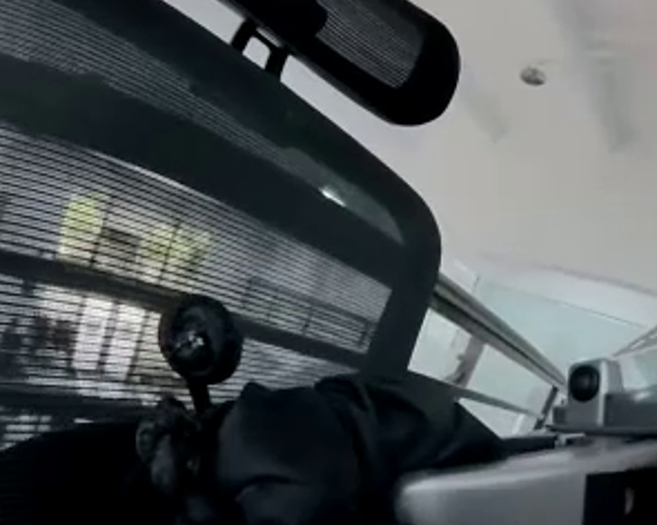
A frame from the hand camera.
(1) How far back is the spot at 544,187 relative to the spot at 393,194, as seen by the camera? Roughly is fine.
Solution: 12 feet.
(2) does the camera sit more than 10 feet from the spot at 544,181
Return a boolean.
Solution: True
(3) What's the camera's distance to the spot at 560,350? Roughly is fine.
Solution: 16 feet.
